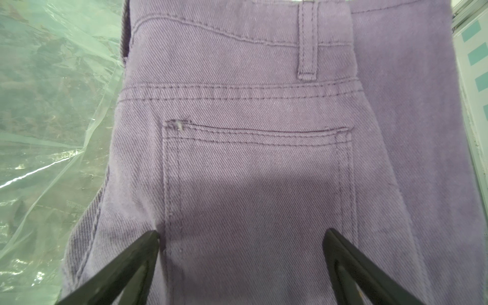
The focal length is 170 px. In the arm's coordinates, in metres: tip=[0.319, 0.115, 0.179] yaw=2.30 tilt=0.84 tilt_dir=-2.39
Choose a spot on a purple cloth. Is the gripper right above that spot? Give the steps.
Purple cloth: at (251, 156)
Spot straight below the gripper: (241, 243)
Gap right in the picture ≈ 0.006 m
Gap up in the picture ≈ 0.049 m
Picture right, in the arm's axes = (cos(yaw), sin(yaw)) = (cos(2.30), sin(2.30)) = (-0.666, 0.746)
Picture up, in the arm's axes = (-sin(yaw), cos(yaw)) = (-0.746, -0.666)
Move = gap right · picture right + gap up · picture up = 0.006 · (-0.666, 0.746) + 0.049 · (-0.746, -0.666) = (-0.041, -0.028) m
New position = tip + move = (0.319, 0.115) + (-0.041, -0.028) = (0.278, 0.087) m
Distance to move = √((-0.041)² + (-0.028)²) = 0.050 m
Lined up (within 0.02 m)? 0.050 ≥ 0.02, so no
